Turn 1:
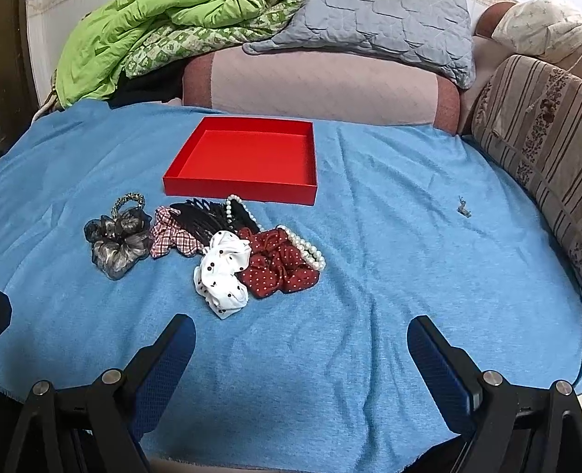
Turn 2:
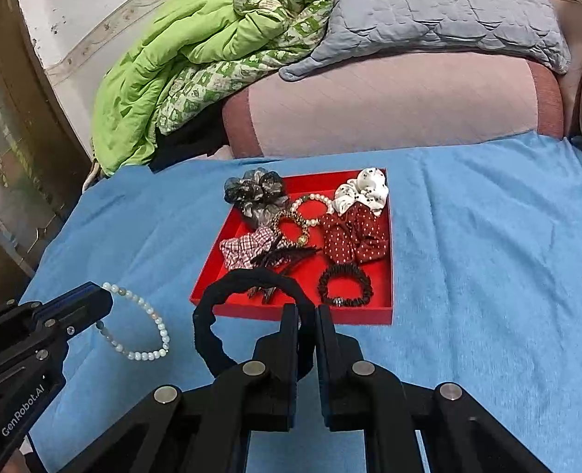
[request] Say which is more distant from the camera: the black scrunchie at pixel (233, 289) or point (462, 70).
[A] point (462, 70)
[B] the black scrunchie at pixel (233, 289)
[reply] A
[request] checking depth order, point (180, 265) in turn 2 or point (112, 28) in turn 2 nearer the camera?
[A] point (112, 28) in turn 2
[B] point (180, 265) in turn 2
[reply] B
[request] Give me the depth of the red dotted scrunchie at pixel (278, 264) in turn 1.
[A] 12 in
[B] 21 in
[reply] A
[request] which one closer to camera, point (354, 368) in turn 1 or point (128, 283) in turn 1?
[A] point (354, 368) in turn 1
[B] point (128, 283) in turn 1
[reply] A
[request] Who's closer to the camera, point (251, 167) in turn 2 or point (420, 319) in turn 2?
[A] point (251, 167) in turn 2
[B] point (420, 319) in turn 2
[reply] B
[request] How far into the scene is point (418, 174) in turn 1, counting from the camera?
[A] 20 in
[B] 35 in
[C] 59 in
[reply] A
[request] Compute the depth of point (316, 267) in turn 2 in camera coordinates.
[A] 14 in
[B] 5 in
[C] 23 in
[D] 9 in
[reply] A
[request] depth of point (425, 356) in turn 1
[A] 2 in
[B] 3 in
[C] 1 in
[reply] B
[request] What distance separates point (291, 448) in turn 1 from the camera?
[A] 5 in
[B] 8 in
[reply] B
